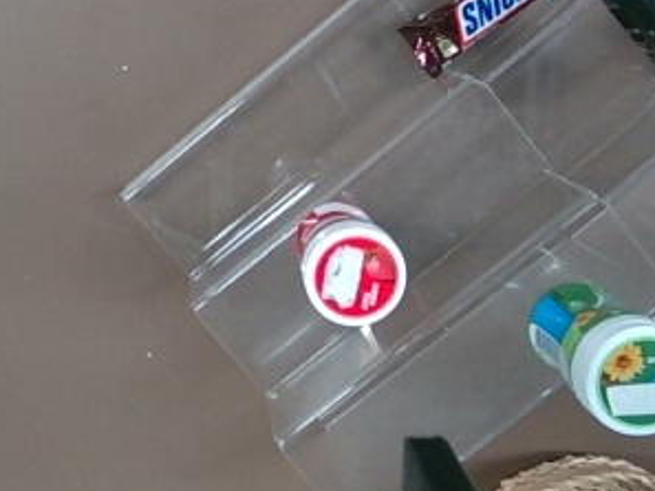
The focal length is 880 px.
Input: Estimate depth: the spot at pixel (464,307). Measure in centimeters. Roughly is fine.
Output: 54 cm
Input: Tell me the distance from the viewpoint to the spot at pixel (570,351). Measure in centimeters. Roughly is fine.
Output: 42 cm
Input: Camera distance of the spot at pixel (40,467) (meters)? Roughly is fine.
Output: 0.64 m
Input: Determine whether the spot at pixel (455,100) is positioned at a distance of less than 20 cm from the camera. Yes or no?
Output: no
